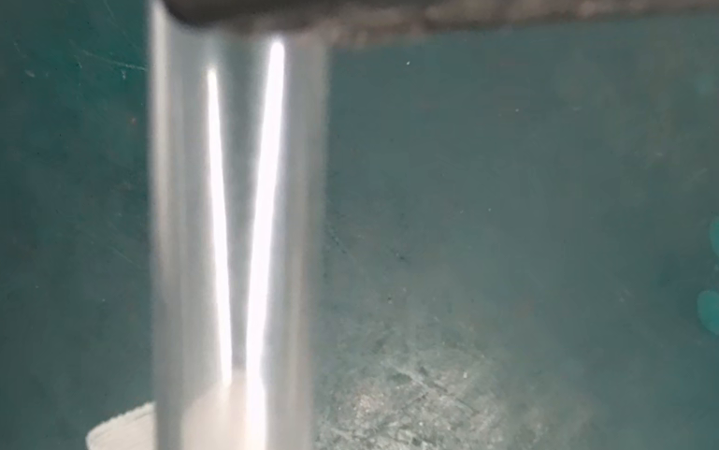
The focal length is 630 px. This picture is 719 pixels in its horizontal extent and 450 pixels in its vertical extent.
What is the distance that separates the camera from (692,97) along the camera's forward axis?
29.1 cm

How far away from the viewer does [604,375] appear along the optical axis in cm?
25.8

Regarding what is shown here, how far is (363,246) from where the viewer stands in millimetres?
230

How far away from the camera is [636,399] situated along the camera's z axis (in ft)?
0.857

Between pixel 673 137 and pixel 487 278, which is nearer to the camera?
pixel 487 278

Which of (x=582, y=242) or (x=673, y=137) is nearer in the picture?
(x=582, y=242)

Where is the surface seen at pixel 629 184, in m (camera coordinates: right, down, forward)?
(0.100, -0.013, 0.275)

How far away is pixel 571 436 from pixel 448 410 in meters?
0.049

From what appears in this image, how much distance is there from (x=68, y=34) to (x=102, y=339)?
0.322 ft

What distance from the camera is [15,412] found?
7.05 inches

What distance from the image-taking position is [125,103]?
20.7 cm

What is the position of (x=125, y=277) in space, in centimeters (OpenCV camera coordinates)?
(-7.8, 1.6, 19.8)

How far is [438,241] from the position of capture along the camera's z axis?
0.241 m

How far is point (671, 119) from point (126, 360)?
0.755 feet

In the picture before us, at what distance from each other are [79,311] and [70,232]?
0.025 m

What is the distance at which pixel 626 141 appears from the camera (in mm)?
277

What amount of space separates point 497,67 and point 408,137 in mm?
46

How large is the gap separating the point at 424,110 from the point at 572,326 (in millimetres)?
93

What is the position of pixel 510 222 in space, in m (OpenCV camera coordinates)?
(0.053, 0.000, 0.253)

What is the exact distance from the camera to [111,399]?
0.625 feet
